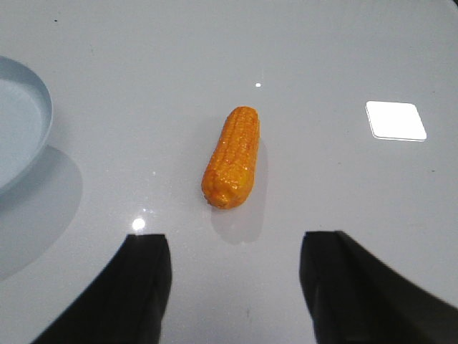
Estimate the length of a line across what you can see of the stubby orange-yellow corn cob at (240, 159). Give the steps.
Real size ≈ 4.3 cm
Edges: (214, 149), (255, 166)
Size in the image = √((255 − 214)² + (166 − 149)²) = 44 px
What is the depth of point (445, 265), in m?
0.308
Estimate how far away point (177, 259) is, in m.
0.306
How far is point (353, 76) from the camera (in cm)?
48.6
